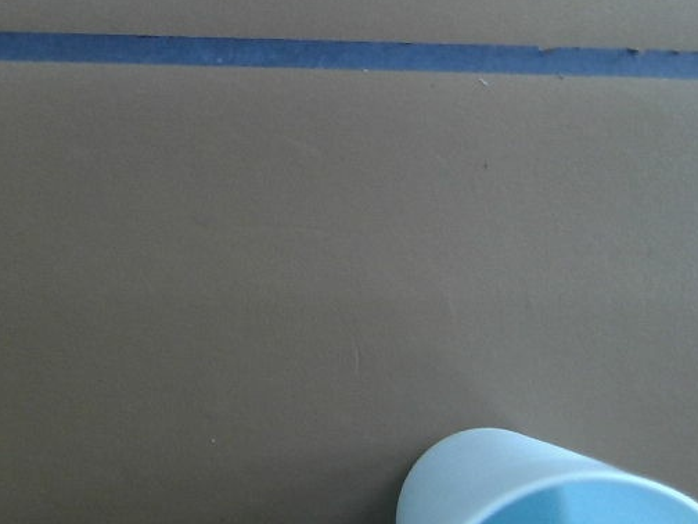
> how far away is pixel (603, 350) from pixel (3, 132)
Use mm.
210
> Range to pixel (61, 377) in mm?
206
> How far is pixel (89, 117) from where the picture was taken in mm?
209
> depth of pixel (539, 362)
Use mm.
215
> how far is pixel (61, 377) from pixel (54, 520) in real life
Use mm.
45
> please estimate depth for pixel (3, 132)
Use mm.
207
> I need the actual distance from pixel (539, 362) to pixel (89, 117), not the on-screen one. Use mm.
169
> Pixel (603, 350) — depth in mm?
216
